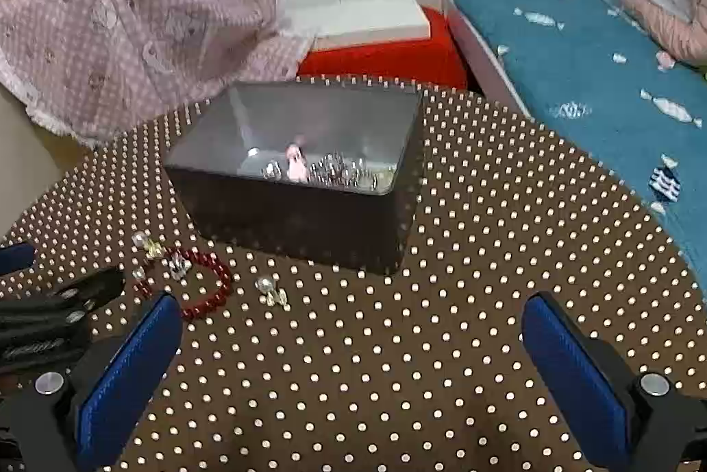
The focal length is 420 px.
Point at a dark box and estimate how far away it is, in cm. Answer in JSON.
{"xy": [249, 127], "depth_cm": 32.1}
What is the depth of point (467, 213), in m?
0.27
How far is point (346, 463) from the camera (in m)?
0.16
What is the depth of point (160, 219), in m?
0.30
